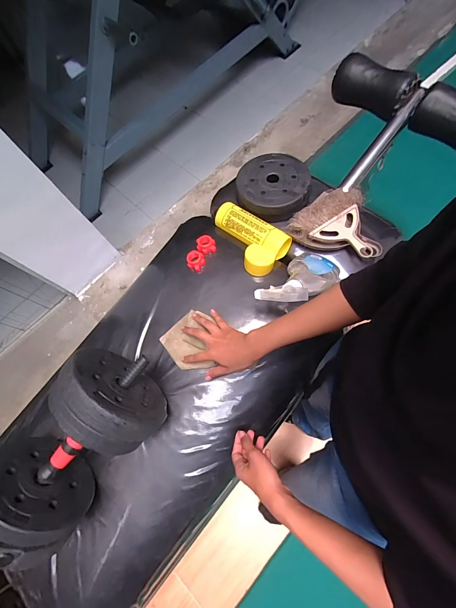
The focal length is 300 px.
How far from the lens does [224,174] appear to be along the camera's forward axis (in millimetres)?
1515

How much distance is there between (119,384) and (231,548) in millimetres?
939

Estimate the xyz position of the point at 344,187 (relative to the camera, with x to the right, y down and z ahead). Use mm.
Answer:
(338, -338, 868)

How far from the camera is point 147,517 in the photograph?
556 mm

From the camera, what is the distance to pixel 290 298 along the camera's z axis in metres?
0.511

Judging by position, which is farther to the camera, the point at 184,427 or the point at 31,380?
the point at 31,380

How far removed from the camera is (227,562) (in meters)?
1.054

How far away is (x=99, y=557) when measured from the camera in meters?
0.539

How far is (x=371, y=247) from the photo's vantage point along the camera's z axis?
64.7 centimetres

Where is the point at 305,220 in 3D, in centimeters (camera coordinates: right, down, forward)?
(17.5, -18.8, 67.5)

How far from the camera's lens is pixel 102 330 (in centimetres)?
74.5

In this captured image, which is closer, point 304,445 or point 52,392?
point 52,392

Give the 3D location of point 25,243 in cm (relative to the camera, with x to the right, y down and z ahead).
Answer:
(-70.5, -20.9, 104.3)

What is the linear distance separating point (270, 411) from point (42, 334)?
1225 millimetres

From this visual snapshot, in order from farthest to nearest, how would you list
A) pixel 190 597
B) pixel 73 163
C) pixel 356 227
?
pixel 73 163, pixel 190 597, pixel 356 227

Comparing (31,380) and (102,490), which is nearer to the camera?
(102,490)

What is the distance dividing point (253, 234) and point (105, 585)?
0.728m

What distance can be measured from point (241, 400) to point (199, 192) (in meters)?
1.179

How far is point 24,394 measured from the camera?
1.264 metres

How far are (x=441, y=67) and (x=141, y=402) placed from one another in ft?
6.497

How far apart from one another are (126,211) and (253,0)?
1.384m

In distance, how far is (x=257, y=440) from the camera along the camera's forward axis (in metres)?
0.527

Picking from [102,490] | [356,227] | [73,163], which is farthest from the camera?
[73,163]
